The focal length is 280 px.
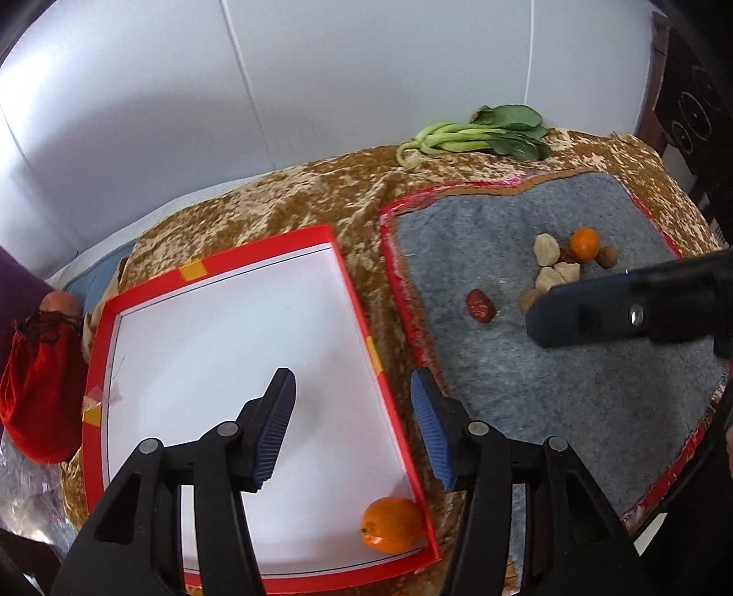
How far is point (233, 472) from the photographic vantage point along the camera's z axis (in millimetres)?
62

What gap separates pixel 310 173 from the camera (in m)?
0.32

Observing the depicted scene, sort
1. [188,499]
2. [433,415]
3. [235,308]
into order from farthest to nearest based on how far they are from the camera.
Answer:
[235,308]
[188,499]
[433,415]

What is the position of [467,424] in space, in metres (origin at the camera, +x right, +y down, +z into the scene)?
(0.036, 0.039, 0.076)

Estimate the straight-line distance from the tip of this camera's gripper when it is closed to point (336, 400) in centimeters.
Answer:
5.9

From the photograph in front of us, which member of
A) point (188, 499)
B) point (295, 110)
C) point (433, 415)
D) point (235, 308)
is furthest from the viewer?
point (295, 110)

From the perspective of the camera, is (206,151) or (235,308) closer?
(235,308)

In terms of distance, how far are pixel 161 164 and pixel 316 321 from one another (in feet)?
1.05

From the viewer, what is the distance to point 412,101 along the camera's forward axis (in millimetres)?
297

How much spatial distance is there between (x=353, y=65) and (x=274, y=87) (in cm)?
9.7

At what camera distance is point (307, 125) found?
30.7cm

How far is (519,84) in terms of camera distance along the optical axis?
0.27 m

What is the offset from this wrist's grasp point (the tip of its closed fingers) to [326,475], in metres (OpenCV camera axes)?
(-0.016, 0.075, 0.021)

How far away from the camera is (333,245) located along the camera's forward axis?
22.7 centimetres

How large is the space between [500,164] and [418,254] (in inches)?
8.79

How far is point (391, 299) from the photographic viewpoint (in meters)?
0.22

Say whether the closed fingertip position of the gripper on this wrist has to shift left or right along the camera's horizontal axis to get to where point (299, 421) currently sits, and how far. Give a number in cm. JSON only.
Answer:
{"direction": "left", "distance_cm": 3.5}

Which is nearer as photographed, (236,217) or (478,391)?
(478,391)

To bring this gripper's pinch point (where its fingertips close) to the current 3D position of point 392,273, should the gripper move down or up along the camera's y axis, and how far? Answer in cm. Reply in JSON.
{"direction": "up", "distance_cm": 5.6}

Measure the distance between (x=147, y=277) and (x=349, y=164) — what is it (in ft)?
0.93

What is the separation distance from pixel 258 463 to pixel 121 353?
0.25 meters

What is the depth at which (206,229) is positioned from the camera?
11.39 inches

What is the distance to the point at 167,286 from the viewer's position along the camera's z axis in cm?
23.9

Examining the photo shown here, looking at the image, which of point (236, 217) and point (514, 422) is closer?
point (514, 422)

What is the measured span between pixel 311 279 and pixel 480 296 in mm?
139

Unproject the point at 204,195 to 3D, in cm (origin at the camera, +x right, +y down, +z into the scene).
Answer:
(-20.1, -14.0, 32.6)

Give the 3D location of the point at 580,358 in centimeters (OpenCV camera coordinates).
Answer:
(18.0, 4.7, 16.5)
